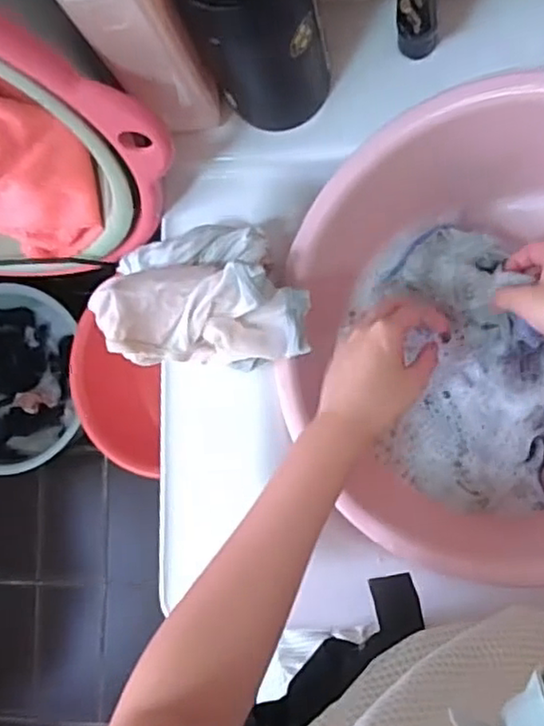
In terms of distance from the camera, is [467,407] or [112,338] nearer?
[112,338]

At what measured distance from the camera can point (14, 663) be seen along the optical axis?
4.851ft

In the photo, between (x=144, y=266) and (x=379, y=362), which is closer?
(x=379, y=362)

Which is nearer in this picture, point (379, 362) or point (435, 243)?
point (379, 362)

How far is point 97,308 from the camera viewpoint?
489 mm

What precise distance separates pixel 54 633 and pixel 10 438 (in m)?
0.460

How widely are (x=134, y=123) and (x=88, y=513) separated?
121.3cm

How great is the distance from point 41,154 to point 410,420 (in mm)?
376

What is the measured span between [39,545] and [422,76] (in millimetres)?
1364

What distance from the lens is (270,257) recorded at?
1.809 ft

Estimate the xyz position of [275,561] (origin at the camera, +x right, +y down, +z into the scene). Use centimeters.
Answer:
(0.2, 11.8, 37.0)

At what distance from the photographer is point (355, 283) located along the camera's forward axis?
570 millimetres

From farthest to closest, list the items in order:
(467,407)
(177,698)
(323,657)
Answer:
(467,407) → (323,657) → (177,698)

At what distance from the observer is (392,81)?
0.525 metres

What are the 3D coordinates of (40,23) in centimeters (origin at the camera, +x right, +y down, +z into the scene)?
(-13.4, -19.7, 41.9)

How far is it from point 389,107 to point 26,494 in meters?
1.307

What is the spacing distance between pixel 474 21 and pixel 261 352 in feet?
1.022

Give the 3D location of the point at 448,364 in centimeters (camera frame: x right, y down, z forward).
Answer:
(15.3, 0.2, 53.9)

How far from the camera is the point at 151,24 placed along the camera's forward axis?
410mm

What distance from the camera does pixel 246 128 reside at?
1.785 ft

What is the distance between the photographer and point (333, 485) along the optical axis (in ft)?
1.299

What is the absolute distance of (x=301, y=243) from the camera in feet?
1.678

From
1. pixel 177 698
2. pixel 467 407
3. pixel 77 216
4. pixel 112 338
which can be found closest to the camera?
pixel 177 698
